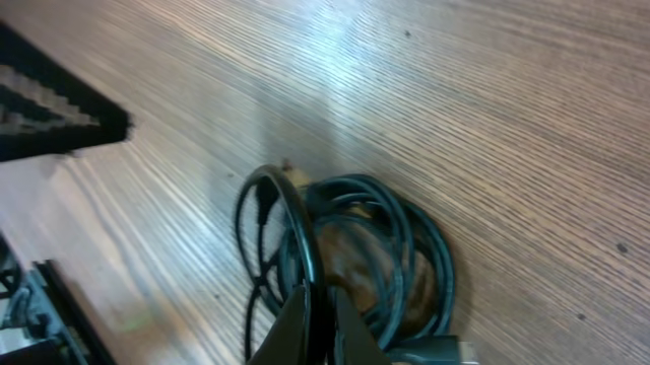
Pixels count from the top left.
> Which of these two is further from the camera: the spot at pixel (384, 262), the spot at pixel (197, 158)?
The spot at pixel (197, 158)
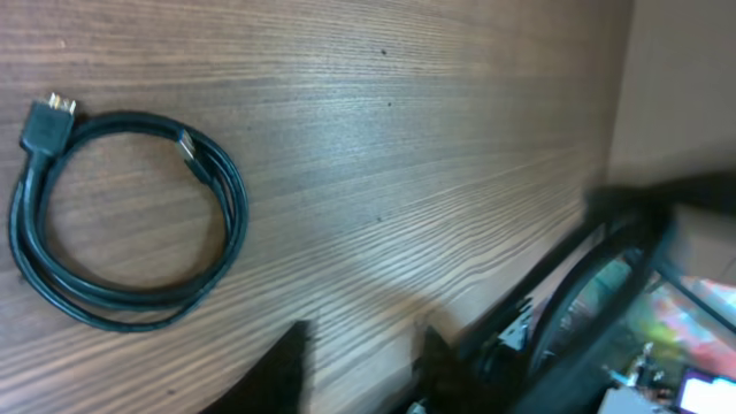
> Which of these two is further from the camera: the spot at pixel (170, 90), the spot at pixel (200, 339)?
The spot at pixel (200, 339)
